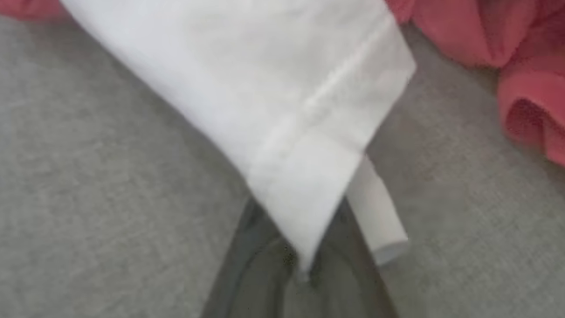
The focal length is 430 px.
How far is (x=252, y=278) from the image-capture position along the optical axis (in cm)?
7.1

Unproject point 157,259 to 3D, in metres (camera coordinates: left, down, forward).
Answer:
(0.029, 0.024, 0.103)

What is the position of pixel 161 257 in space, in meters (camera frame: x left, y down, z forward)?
(0.029, 0.023, 0.103)

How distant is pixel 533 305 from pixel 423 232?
0.035 m

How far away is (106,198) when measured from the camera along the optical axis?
10.8cm

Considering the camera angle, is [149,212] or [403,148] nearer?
[149,212]

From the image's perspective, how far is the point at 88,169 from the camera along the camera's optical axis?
0.365 ft

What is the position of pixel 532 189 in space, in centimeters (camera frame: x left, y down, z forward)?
(-8.1, 1.0, 13.5)

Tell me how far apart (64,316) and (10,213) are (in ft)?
0.094

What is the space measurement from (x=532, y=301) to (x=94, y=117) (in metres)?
0.130

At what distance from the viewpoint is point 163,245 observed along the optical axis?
10.5cm

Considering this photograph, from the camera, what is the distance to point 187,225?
10.8 centimetres

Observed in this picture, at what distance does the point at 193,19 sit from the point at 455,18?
0.098 meters

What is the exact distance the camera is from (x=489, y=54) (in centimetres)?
14.3

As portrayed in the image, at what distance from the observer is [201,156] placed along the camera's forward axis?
11.9 cm

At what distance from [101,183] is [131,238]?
0.055 feet

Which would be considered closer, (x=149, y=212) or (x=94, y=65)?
(x=149, y=212)

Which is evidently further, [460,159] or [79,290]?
[460,159]

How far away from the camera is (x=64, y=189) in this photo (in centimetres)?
10.8

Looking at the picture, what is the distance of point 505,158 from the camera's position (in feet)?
0.459
